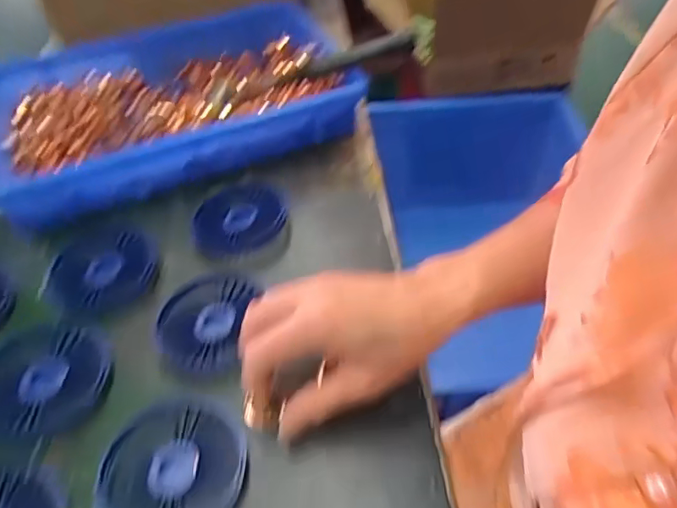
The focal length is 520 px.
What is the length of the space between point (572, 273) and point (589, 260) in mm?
13

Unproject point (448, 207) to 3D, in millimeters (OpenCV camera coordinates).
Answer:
(222, -93, 1033)

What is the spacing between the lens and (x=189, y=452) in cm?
33.7

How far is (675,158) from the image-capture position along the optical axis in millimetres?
203

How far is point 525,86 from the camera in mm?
929

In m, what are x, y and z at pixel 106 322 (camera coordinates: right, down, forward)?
(-0.179, 0.053, 0.413)

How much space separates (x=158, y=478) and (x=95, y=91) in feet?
1.561

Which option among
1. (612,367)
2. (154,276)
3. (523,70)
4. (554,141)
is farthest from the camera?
(554,141)

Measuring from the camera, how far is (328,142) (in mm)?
543

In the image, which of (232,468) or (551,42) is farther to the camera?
(551,42)

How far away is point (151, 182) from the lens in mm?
498

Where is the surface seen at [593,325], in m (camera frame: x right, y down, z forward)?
(0.110, 0.031, 0.218)

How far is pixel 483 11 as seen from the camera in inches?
31.24

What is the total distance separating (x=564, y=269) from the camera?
0.842 ft

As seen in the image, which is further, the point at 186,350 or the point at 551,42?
the point at 551,42

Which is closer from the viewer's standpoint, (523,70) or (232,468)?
(232,468)

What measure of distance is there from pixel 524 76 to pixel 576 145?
22.8cm

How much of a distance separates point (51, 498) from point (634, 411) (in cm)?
33.3

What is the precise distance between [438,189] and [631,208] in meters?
0.785

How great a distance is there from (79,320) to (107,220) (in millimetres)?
106

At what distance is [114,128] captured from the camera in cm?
59.3

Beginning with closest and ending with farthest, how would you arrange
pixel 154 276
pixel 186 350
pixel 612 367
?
pixel 612 367 → pixel 186 350 → pixel 154 276

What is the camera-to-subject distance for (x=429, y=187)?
3.237 ft
